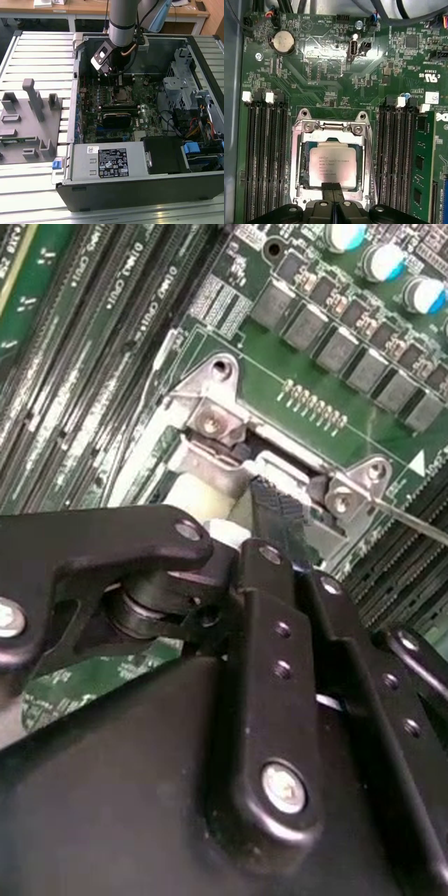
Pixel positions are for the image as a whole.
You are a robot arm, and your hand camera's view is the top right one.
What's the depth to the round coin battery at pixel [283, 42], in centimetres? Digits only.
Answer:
17.2
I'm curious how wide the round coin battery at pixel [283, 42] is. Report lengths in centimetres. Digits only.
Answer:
2.3
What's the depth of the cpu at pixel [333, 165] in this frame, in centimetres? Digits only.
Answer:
17.0
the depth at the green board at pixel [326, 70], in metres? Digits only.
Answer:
0.178
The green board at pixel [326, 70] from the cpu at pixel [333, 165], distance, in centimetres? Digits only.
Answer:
9.0
